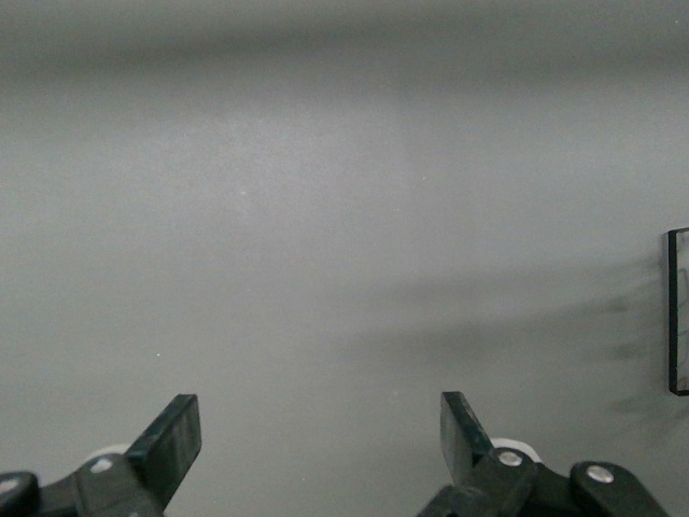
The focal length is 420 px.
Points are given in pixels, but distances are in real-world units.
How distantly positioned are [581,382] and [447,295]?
0.225 meters

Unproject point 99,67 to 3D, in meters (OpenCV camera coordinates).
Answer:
(-0.312, -0.246, 0.519)

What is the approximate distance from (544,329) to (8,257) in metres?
0.725

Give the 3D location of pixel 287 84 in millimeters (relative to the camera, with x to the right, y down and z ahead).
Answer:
(-75, -223, 519)

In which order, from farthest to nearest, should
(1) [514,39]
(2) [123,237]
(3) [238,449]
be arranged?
(3) [238,449] > (2) [123,237] > (1) [514,39]

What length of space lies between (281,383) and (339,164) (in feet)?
1.003

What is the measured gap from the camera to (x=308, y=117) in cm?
52.5

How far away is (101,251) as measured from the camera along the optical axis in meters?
0.551

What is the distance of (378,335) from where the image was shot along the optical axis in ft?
1.843

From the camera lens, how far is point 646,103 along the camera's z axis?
20.38 inches

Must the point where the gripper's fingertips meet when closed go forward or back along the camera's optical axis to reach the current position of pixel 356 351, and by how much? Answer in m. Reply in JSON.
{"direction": "forward", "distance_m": 0.401}

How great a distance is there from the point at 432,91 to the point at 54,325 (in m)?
0.591

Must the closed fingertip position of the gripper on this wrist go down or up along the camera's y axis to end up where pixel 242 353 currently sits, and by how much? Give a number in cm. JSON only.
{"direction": "down", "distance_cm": 6.1}

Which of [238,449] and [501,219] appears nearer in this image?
[501,219]

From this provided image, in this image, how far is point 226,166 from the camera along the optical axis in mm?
534

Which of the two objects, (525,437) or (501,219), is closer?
(501,219)

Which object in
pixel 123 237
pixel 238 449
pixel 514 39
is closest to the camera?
pixel 514 39

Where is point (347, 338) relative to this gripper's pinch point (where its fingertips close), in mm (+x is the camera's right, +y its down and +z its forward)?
(9, 39, 399)

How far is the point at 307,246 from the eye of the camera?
0.547m

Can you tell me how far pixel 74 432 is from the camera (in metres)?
0.587

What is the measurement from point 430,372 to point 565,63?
43.0cm

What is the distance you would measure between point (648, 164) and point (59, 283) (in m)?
0.788

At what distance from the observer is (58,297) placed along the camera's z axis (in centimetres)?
56.0

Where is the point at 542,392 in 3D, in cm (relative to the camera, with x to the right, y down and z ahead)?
(26.7, 17.8, 57.0)

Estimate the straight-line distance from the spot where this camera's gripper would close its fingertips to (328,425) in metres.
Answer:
0.448

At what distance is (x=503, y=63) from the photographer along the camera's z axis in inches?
20.20
